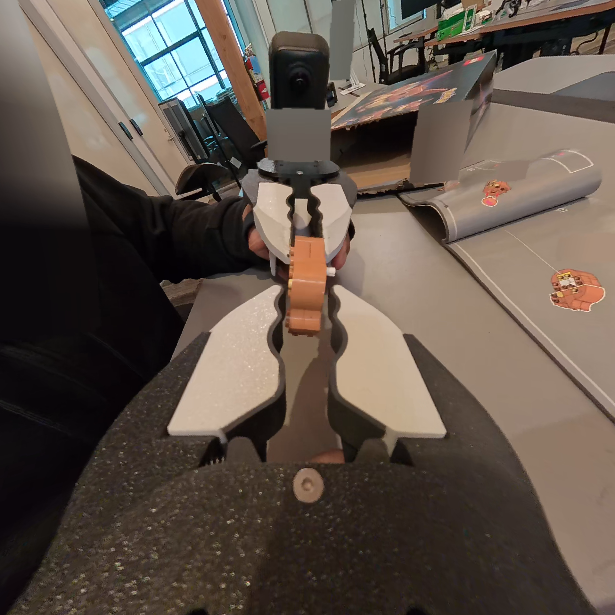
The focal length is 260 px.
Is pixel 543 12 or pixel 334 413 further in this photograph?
pixel 543 12

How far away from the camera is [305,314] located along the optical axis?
12.7cm

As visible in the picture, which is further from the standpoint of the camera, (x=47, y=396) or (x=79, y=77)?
(x=79, y=77)

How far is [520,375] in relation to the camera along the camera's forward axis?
16.0cm

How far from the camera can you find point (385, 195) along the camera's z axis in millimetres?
384

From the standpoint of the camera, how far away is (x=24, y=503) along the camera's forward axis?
0.166 metres

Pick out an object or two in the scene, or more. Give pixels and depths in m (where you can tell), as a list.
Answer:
- printed box [415, 96]
- assembly [306, 283]: 0.122 m
- open booklet [499, 206]: 0.233 m

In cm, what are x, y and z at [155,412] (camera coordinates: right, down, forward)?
(-3.9, 2.7, 6.6)

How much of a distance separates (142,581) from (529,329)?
22.3cm

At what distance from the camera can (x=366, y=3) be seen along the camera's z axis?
403.1 centimetres

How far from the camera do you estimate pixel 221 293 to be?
1.158 ft

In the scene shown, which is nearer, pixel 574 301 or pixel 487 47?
pixel 574 301

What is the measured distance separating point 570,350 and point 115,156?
11.414 ft

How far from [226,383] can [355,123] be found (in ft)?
1.557

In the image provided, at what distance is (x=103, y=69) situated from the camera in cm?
266.0

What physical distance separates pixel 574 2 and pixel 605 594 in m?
2.925

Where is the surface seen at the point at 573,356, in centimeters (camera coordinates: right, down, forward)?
(16.0, 2.9, 15.5)

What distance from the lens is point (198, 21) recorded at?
3.957 meters
